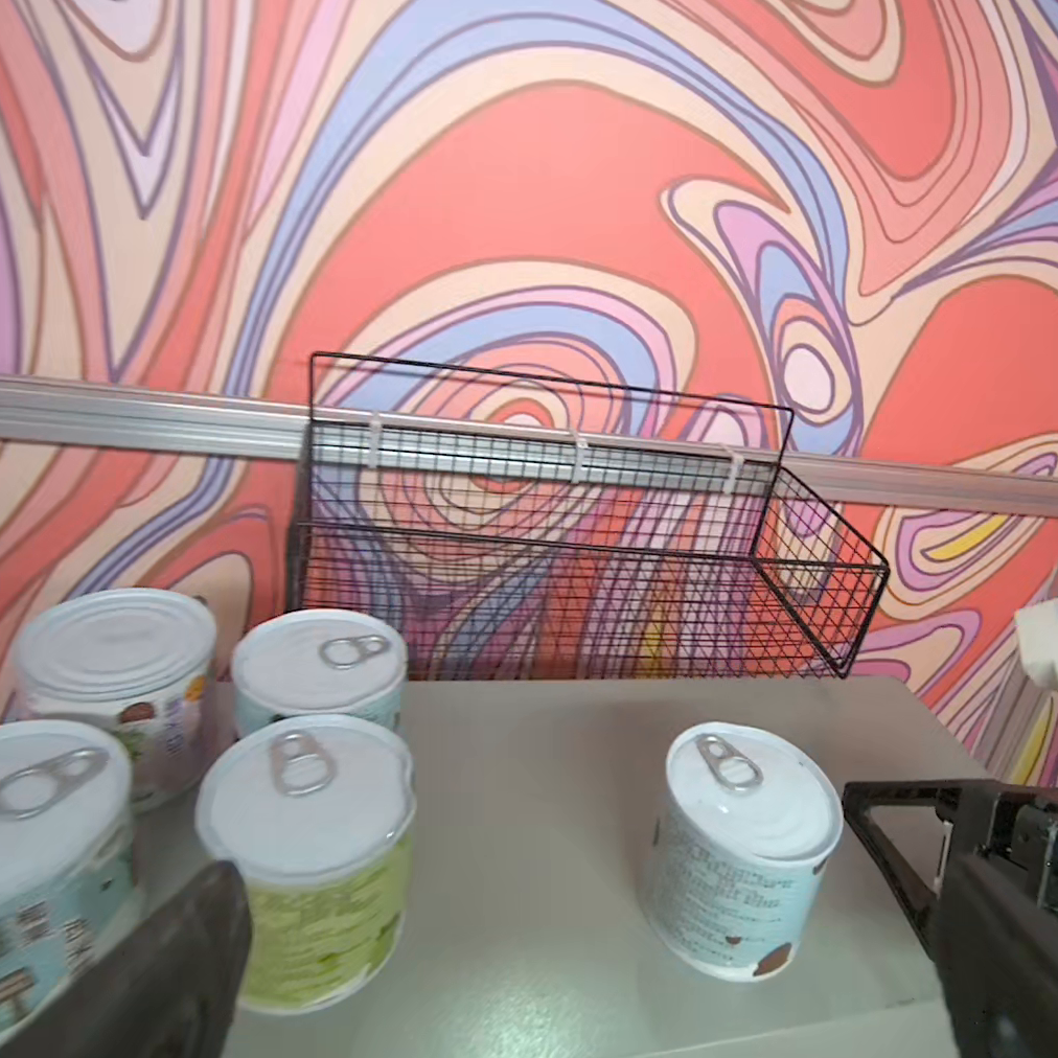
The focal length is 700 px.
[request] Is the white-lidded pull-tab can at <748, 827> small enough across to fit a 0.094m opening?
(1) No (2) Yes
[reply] 2
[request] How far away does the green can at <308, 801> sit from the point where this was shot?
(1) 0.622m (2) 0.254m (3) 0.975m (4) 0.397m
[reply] 2
